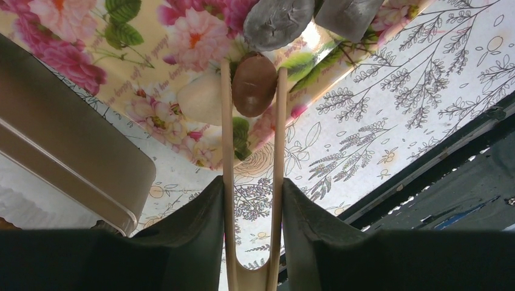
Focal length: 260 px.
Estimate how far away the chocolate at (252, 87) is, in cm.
14.5
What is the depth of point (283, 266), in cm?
27.3
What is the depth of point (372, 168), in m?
0.210
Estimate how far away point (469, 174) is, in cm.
22.1
